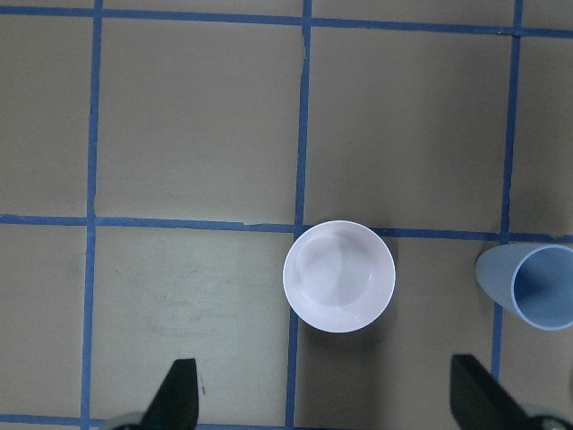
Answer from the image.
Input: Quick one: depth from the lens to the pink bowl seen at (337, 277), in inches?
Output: 18.9 inches
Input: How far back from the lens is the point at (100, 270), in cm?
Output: 48.1 centimeters
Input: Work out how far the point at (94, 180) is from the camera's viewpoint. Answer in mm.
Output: 478 millimeters
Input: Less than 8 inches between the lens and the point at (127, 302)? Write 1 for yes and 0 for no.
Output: 0
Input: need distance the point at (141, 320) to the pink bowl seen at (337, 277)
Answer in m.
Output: 0.234 meters
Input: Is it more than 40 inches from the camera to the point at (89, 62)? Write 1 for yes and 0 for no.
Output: 0
